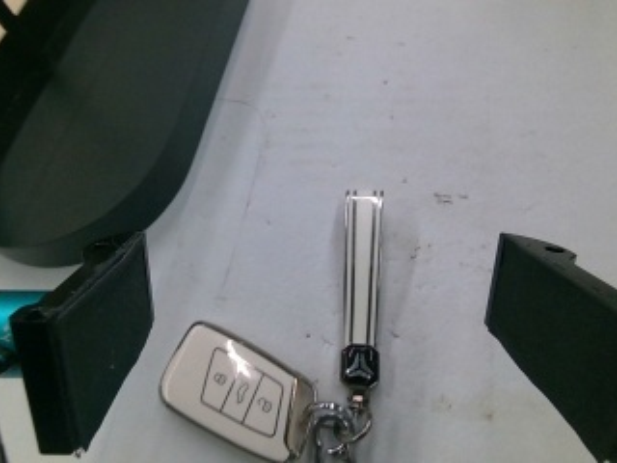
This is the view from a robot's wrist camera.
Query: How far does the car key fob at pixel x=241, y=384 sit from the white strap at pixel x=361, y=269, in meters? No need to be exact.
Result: Around 0.07 m.
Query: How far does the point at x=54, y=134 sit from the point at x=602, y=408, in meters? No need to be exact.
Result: Around 0.31 m.
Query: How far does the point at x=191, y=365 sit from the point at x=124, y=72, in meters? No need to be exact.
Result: Around 0.22 m.
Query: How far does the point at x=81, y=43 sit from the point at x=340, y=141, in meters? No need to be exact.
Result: Around 0.22 m.
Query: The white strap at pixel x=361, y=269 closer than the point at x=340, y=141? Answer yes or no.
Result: yes
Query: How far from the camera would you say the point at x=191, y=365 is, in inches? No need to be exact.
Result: Estimated at 7 in.
